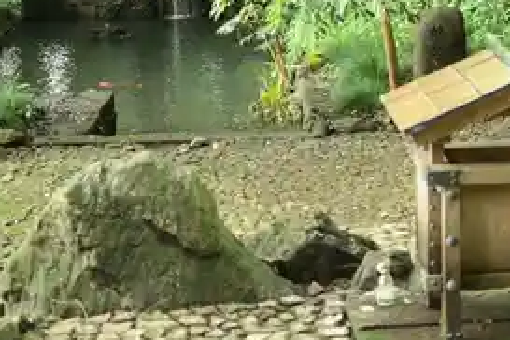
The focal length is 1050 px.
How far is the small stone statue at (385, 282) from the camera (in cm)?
480.1
